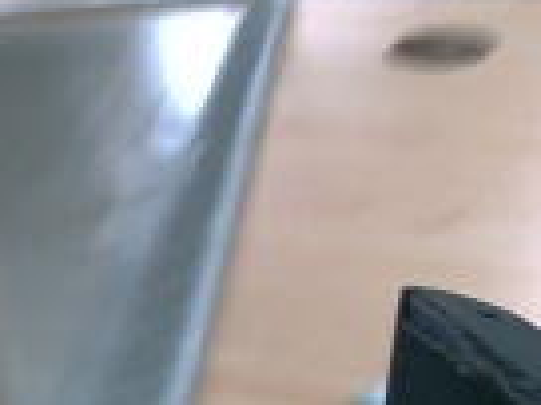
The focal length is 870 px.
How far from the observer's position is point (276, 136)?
404 mm

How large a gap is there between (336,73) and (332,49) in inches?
1.32

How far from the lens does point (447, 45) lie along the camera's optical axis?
0.48 m

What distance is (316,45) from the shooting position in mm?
497

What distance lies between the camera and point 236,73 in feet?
1.54

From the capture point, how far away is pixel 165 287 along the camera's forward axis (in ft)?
1.00

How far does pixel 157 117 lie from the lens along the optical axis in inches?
16.84

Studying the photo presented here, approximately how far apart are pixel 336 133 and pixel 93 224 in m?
0.12

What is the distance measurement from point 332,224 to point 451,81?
0.14 meters

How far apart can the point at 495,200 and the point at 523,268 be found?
0.04 meters

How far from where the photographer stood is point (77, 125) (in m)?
0.42

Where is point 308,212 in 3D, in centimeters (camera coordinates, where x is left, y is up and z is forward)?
(-1.3, -0.4, 34.7)

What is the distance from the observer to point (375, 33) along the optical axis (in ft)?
1.66

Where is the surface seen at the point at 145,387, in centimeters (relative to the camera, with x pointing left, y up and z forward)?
(3.8, -5.6, 26.0)

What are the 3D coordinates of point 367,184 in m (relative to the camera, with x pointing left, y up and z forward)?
(-0.036, 0.006, 0.363)

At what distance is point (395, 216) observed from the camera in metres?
0.34
